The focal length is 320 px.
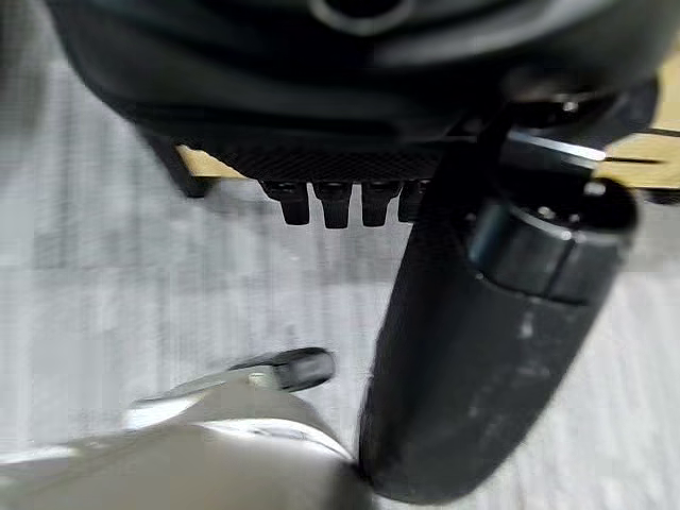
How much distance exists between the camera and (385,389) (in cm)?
7.1

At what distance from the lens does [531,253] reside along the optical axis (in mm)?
47

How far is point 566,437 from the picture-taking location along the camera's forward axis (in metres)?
0.672

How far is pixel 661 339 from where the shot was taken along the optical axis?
0.772 metres

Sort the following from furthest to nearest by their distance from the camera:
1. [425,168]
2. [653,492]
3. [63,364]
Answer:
[653,492], [63,364], [425,168]

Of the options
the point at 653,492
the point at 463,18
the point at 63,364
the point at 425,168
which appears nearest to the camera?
the point at 463,18

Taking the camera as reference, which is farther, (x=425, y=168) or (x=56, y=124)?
(x=56, y=124)

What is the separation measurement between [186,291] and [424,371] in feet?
1.969

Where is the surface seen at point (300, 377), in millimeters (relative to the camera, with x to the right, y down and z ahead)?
(-96, 180, 535)

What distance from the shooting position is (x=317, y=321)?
0.606m

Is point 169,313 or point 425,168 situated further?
point 169,313

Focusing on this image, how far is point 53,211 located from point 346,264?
20.48 inches

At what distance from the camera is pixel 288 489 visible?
8.6cm

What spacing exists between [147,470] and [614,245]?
106 millimetres

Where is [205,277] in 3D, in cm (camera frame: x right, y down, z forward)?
(-27.5, 1.5, 58.0)

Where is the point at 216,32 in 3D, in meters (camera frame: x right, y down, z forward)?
(-0.018, -0.030, 0.040)

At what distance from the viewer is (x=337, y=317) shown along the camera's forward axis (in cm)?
61.5

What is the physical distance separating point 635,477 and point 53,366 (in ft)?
3.773

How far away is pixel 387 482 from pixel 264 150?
8.2cm

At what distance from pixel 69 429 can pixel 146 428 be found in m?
0.602

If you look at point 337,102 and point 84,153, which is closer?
point 337,102

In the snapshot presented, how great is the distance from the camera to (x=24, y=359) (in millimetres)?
508

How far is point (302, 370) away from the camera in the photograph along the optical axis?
54.0cm
